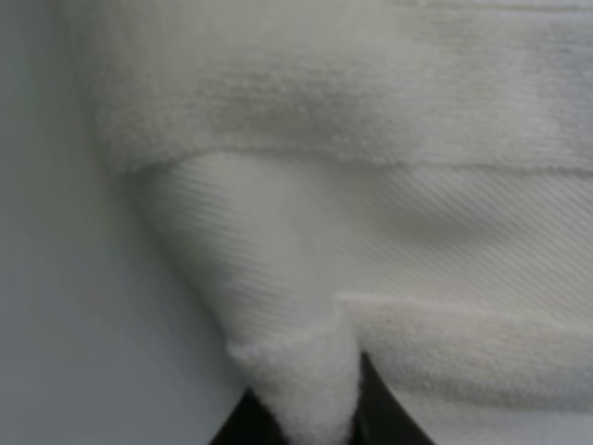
What's the camera's distance to pixel 293,119?
(a) 29 centimetres (b) 10 centimetres (c) 6 centimetres (d) 17 centimetres
b
Tell me the distance from the viewpoint to pixel 468,362.
(a) 11 centimetres (b) 23 centimetres (c) 5 centimetres
a
Quick one: depth of pixel 435,133?
(a) 10 centimetres (b) 6 centimetres
a
What distance is pixel 468,151 from the camera at?
(a) 3 centimetres (b) 2 centimetres (c) 10 centimetres (d) 6 centimetres
c
camera to pixel 541,388 distance pls
(a) 47 centimetres (b) 29 centimetres (c) 18 centimetres (d) 11 centimetres
d
What is the distance between the camera and pixel 415,348?
(a) 11 centimetres (b) 16 centimetres
a
